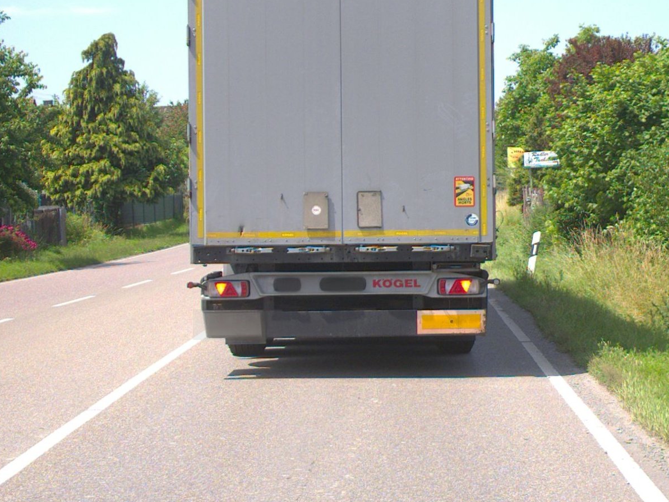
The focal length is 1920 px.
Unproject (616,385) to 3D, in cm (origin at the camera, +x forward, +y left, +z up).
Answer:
(1521, -224, -106)

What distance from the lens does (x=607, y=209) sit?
39.1m

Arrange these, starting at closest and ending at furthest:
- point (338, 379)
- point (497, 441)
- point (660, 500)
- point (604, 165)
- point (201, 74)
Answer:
point (660, 500) < point (497, 441) < point (201, 74) < point (338, 379) < point (604, 165)

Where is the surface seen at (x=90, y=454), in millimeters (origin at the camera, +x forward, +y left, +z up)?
(11618, 1469, -1214)

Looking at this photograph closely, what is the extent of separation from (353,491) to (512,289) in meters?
22.3

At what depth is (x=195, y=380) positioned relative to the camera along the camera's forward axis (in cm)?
1626

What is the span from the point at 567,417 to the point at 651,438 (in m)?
1.24

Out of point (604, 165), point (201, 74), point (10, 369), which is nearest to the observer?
point (201, 74)

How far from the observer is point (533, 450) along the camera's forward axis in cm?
1159

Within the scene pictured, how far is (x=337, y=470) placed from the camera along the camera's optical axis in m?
10.8

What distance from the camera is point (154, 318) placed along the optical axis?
2496cm

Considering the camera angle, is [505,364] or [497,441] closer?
[497,441]

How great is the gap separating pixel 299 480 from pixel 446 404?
4003mm

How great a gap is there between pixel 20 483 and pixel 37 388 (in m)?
5.32

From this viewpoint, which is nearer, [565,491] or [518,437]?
[565,491]

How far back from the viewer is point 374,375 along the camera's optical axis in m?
16.3

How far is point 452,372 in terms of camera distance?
664 inches

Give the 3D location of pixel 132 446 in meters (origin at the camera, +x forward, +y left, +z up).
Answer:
(11.88, 1.24, -1.20)

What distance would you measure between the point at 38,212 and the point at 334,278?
139 feet

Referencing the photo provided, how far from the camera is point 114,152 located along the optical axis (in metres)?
70.9

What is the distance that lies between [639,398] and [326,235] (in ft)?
10.4

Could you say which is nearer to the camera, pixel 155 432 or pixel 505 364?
pixel 155 432

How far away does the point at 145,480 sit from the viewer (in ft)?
34.5
